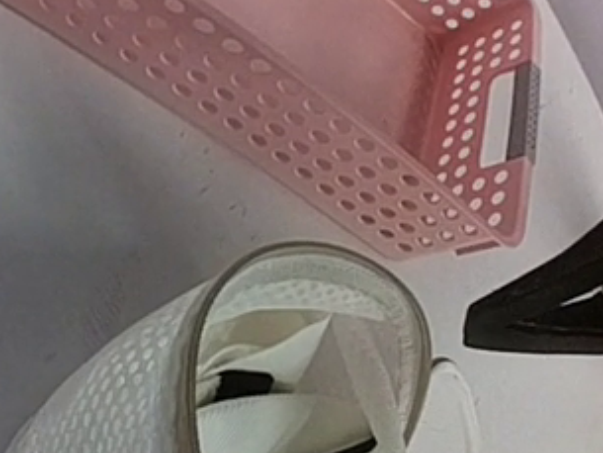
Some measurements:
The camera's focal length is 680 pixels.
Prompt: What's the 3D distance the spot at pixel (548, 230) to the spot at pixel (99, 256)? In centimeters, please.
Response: About 37.0 cm

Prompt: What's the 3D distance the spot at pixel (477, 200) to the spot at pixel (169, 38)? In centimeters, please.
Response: About 19.1 cm

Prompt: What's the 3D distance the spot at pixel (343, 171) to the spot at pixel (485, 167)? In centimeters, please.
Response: About 10.4 cm

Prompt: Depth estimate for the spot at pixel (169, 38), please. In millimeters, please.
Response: About 278 mm

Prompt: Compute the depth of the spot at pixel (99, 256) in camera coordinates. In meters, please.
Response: About 0.286 m

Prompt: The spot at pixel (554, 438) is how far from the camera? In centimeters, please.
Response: About 46.3 cm

